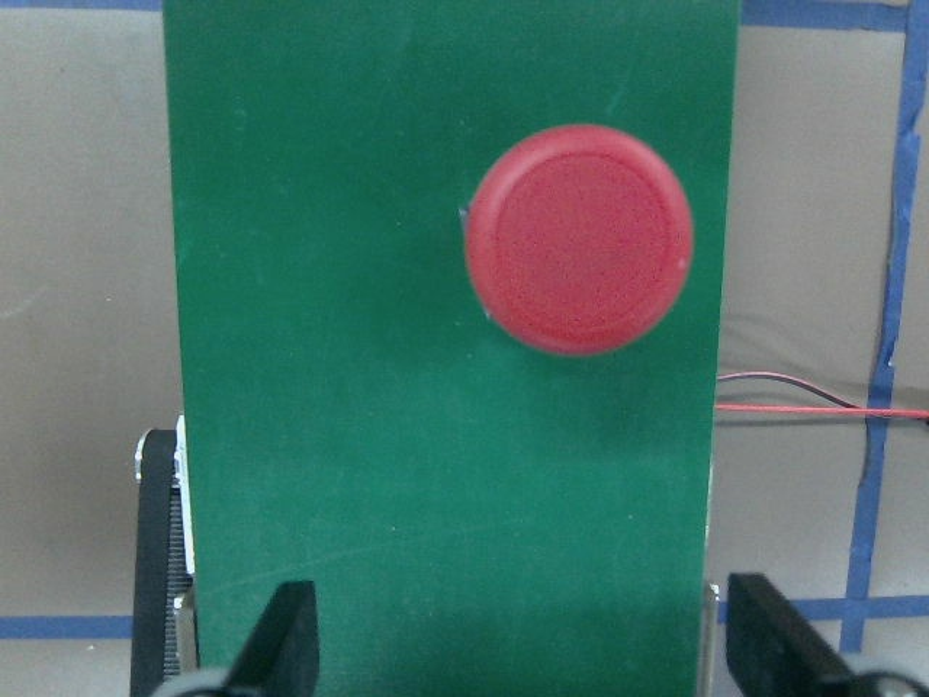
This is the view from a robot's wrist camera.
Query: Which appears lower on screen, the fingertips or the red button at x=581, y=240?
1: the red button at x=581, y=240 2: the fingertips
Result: 2
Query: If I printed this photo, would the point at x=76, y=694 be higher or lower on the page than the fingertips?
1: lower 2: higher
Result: 1
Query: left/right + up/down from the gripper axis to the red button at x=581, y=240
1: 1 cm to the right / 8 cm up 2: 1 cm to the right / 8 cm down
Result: 1
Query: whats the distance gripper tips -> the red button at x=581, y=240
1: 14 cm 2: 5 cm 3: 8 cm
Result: 3
